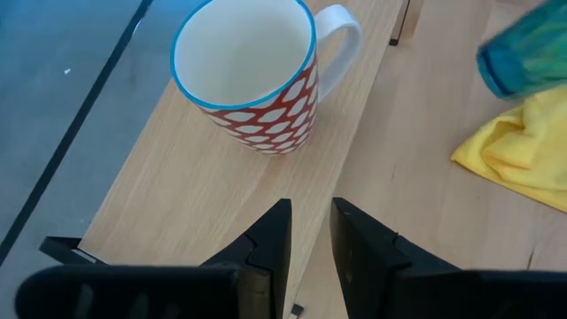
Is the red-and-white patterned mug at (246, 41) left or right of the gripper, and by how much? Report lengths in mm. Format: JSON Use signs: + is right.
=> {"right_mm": -35}
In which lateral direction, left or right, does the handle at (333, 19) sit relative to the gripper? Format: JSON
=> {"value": "right"}
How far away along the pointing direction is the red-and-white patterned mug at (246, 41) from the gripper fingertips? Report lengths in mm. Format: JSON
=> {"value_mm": 99}
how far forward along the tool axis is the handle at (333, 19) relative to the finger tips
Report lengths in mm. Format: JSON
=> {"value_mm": 90}
